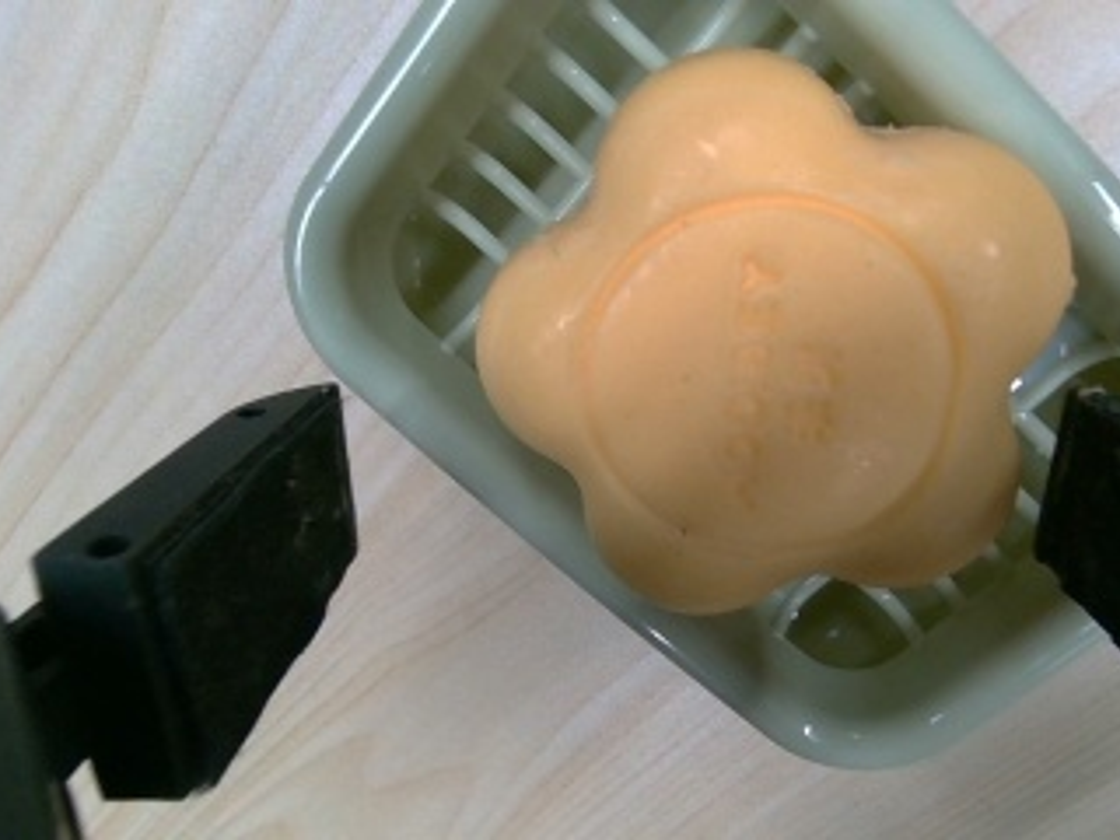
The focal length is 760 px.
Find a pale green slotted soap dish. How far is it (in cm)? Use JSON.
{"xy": [862, 673], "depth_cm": 12.2}
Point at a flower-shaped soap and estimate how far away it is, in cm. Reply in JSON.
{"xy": [764, 330], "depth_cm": 7.0}
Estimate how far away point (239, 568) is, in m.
0.073
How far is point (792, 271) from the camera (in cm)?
6.8
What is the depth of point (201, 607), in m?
0.067
